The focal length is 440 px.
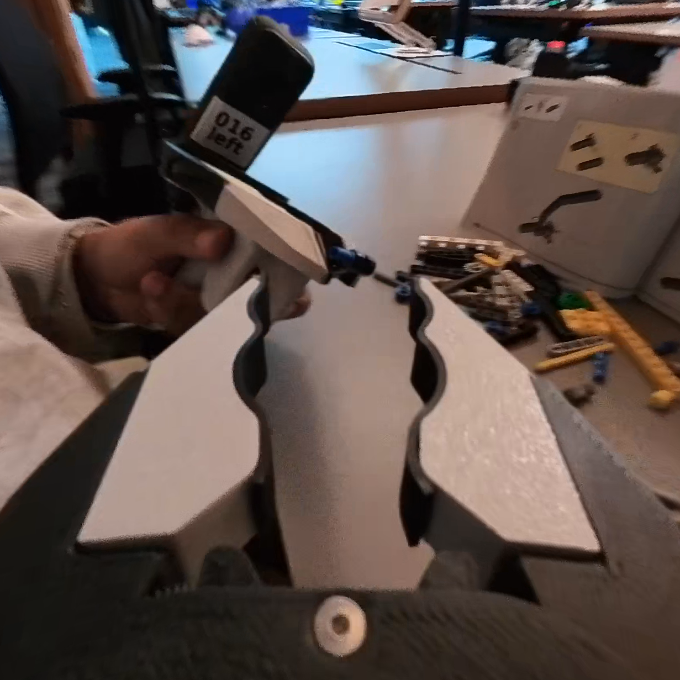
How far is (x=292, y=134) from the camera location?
27.54 inches

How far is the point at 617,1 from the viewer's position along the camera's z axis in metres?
2.718

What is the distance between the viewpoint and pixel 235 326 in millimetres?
106

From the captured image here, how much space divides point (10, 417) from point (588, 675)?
18.5 cm

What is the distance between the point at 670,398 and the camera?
9.27 inches

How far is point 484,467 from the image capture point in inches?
2.91

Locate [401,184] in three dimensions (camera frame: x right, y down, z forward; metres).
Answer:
(0.072, -0.182, 0.508)

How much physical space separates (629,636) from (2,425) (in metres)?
0.187

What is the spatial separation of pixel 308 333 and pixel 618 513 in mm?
240

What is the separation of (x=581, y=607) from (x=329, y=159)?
599 mm

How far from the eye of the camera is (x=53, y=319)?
24.5cm

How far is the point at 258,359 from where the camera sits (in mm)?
107

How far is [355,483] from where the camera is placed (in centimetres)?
20.9

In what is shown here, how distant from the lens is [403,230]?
416 millimetres

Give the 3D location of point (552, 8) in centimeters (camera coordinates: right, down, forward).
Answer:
(107.2, -168.1, 215.9)

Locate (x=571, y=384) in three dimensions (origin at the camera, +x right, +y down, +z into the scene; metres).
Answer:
(0.132, 0.024, 0.255)

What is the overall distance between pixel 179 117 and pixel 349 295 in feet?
2.154
